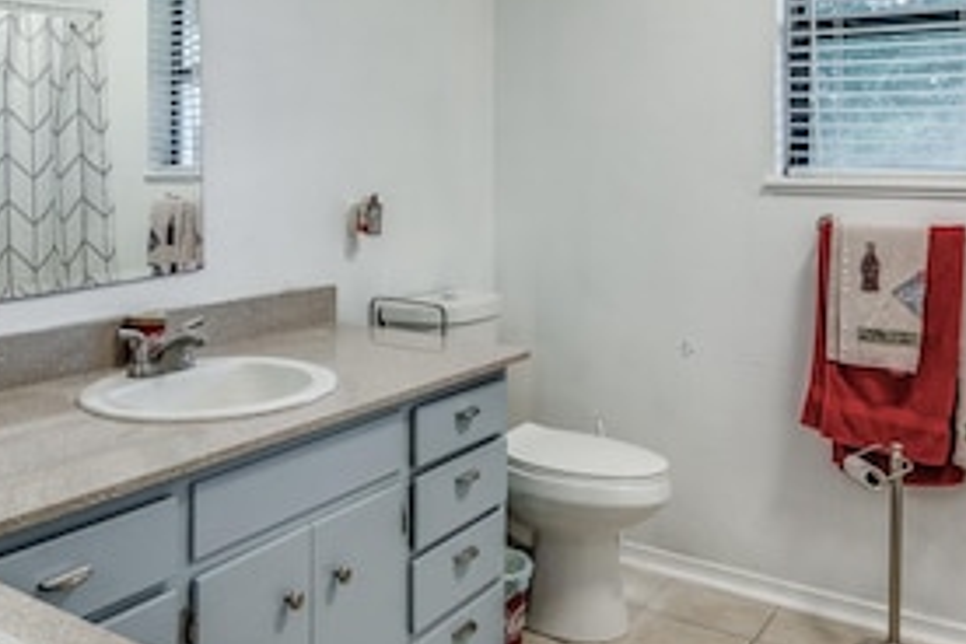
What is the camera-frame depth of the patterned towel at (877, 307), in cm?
254.1
